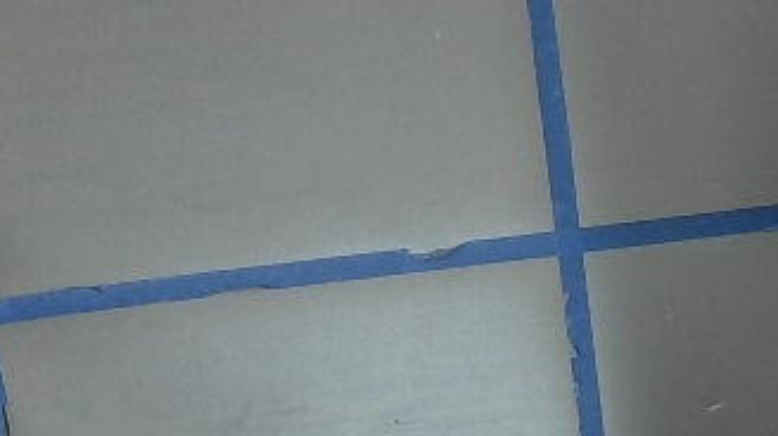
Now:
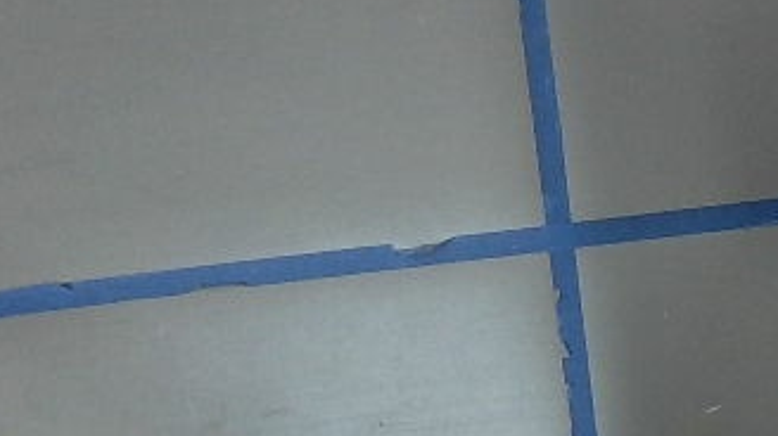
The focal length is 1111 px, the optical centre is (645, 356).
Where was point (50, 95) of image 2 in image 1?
[83, 107]
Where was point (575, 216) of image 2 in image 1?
[583, 222]
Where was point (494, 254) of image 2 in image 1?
[506, 258]
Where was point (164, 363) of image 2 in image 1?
[190, 363]
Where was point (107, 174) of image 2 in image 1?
[136, 182]
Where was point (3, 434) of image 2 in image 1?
[34, 432]
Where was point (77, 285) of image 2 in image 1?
[106, 288]
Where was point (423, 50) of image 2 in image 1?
[438, 64]
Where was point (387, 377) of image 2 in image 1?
[403, 377]
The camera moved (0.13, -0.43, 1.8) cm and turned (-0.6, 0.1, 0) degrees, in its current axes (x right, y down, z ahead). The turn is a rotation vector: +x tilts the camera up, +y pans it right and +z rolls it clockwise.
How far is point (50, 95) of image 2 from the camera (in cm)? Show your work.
Match in image 1: (83, 107)
Lens distortion: small
Without the rotation = (83, 107) rotated by (0.6, -0.1, 0) degrees = (79, 95)
Parallax in x = 79 − 50 = 29 px
Pixels from centre = 79 − 645 = -566 px
Depth = (focal length × move right − pixels from centre × move ahead) / parallax = (1111 × 0.13 − (-566) × 1.8) / 29 = (144.43 − (-1018.8)) / 29 = 1163.23 / 29 = 40.1 cm
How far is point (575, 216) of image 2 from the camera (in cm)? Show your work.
Match in image 1: (583, 222)
Lens distortion: small
Without the rotation = (583, 222) rotated by (0.6, -0.1, 0) degrees = (581, 210)
Parallax in x = 581 − 575 = 6 px, too small to triangulate
Depth ≈ 41.8 cm
